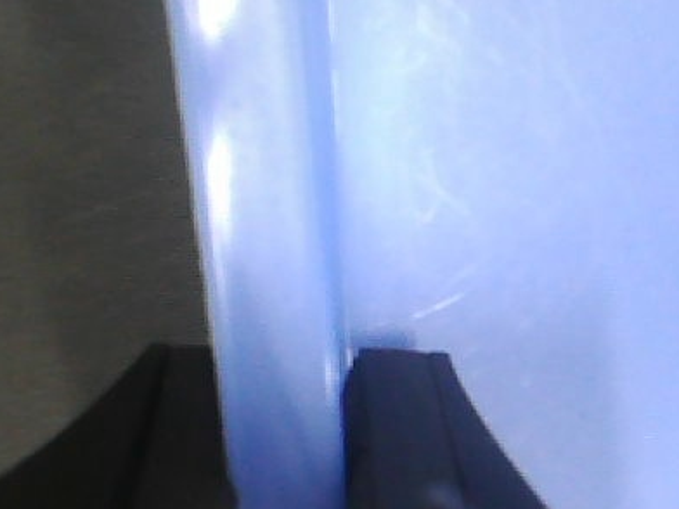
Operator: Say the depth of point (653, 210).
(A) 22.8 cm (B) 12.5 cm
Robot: (B)
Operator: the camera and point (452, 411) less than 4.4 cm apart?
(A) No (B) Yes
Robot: (A)
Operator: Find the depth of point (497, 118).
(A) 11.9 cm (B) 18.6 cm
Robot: (A)
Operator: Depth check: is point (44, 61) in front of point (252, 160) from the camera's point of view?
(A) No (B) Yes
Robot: (A)
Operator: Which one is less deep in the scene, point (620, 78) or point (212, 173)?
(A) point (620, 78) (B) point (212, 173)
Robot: (B)
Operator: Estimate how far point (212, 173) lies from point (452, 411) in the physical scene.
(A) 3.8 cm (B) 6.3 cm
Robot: (A)
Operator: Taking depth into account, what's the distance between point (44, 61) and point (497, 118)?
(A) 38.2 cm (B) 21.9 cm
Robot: (B)
